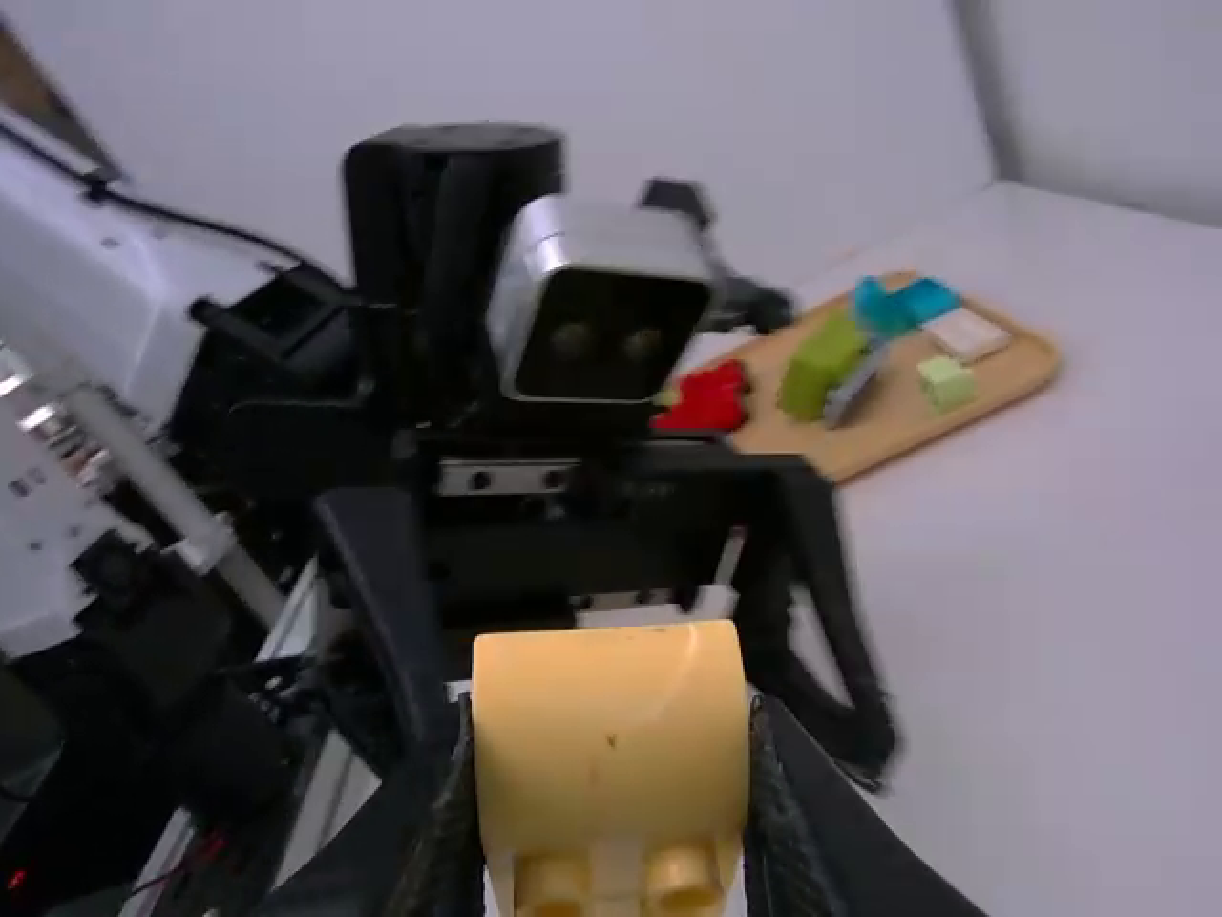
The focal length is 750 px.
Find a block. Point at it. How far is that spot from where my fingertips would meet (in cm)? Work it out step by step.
Where the fingertips would meet: pixel (618, 742), depth ≈ 9.5 cm
Block: pixel (948, 383), depth ≈ 46.7 cm
Forward = object depth − fingertip depth = 46.7 − 9.5 = 37.2 cm
Right of the fingertips ≈ 20.9 cm
Down from the fingertips ≈ -8.8 cm
Total distance = √(forward² + right² + down²) = √(37.2² + 20.9² + (-8.8)²) = 43.6 cm
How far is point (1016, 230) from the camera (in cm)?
66.4
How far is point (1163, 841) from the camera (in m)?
0.244
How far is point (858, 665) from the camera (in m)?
0.177
